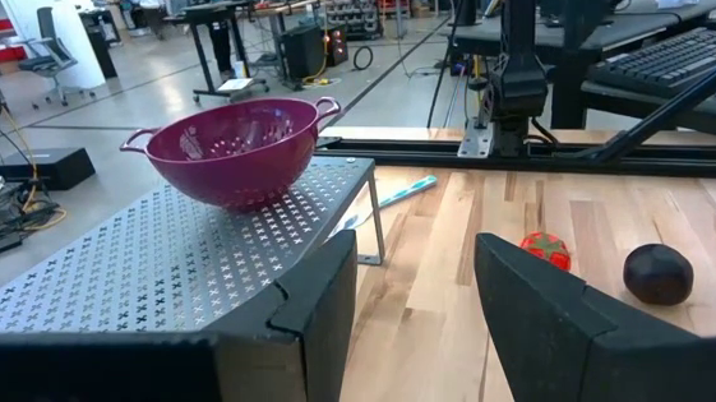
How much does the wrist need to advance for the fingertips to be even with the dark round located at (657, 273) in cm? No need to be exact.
23
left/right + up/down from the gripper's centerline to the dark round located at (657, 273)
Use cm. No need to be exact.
25 to the right; 16 down
